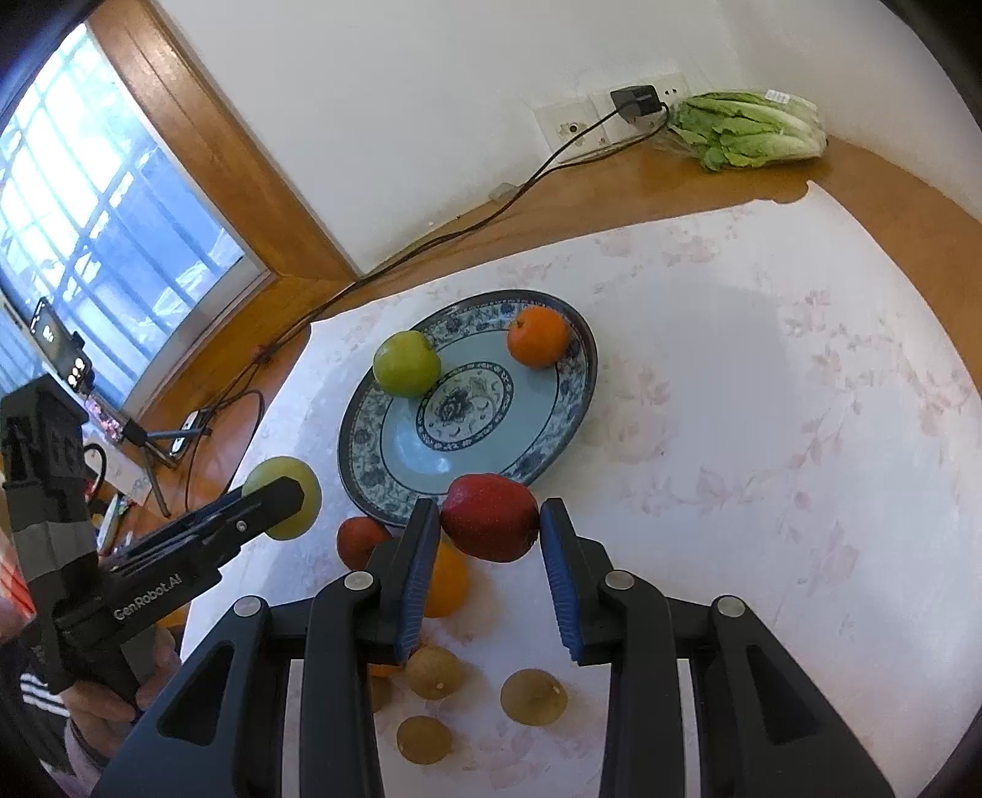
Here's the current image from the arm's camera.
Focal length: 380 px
the red fruit at (489, 516) is the destination; in depth from the camera, the round orange fruit at (540, 331) goes closer
Vertical direction of the round orange fruit at (540, 331) from the red fruit at (489, 516) in the frame: up
Compared with the red fruit at (489, 516), the apple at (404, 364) is, in distance from the camera, farther.
Going from the round orange fruit at (540, 331) to the blue patterned plate at (492, 414) in camera left/right, up/down and forward/back terms: 1.0 inches to the left, 1.8 inches down and 0.7 inches forward.
